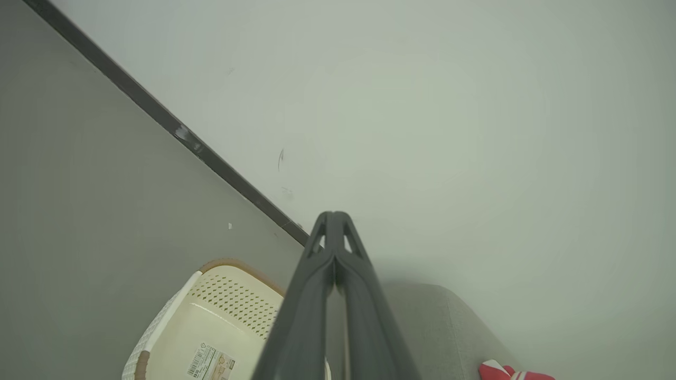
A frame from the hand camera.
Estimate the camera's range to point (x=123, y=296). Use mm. approximately 398 millimeters
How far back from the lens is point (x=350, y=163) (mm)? approximately 604 millimeters
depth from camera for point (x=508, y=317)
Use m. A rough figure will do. approximately 0.87 meters
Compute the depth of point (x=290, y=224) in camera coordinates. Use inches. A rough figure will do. approximately 30 inches
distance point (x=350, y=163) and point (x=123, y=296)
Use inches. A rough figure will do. approximately 19 inches
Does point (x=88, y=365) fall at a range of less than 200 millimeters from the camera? no
